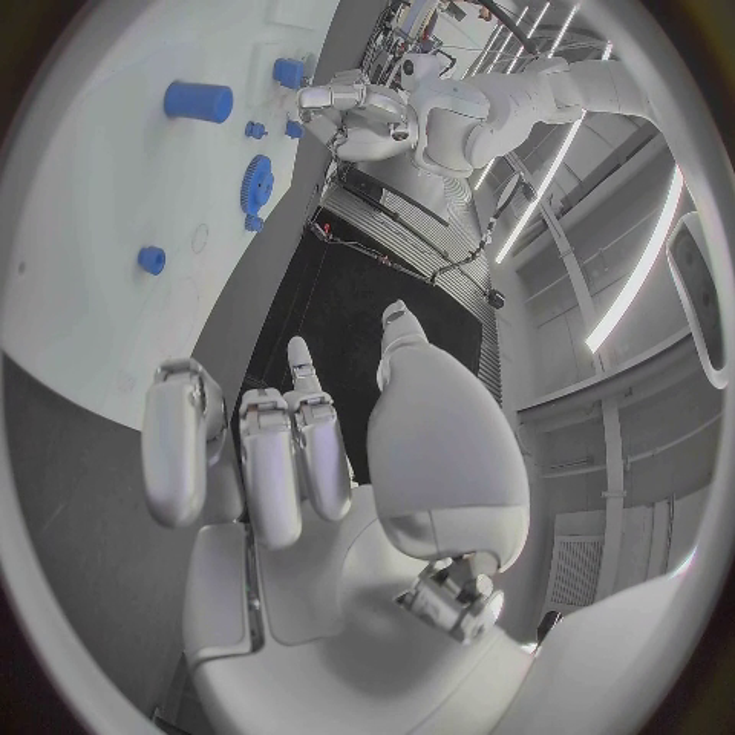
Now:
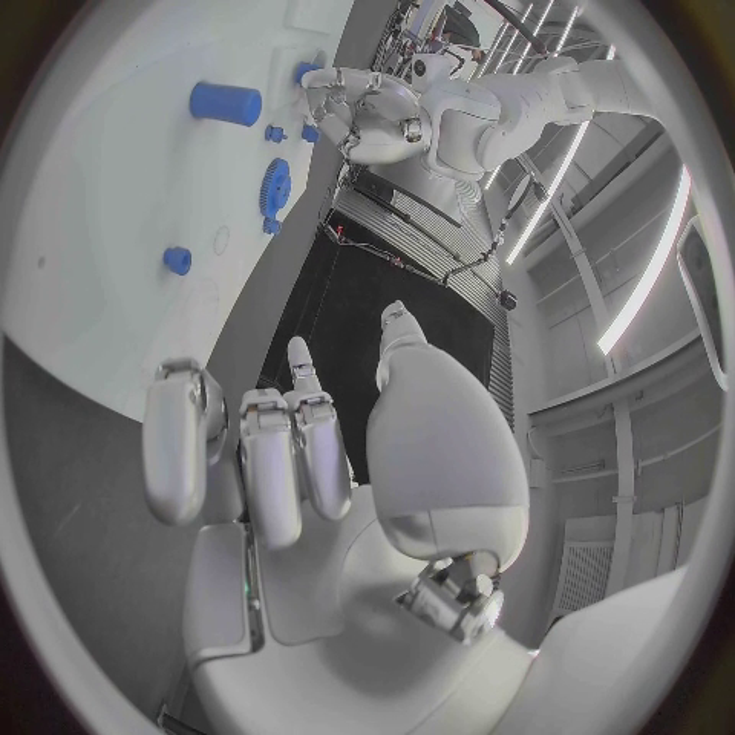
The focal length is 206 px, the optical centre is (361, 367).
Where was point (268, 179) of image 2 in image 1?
[249, 176]
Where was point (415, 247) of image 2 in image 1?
[404, 246]
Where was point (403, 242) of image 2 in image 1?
[391, 240]
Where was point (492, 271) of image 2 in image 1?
[479, 270]
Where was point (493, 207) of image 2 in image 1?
[483, 207]
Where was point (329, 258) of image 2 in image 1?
[317, 256]
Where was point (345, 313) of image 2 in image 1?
[332, 311]
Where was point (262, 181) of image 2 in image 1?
[243, 178]
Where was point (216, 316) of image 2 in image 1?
[196, 315]
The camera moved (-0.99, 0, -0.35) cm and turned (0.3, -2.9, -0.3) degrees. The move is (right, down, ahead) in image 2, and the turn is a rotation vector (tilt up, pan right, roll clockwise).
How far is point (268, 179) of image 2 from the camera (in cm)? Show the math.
In image 1: (249, 176)
Lens distortion: too large to triangulate
Depth ≈ 18.1 cm
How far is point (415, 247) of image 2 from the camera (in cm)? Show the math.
In image 1: (404, 246)
Lens distortion: too large to triangulate
Depth ≈ 128.3 cm
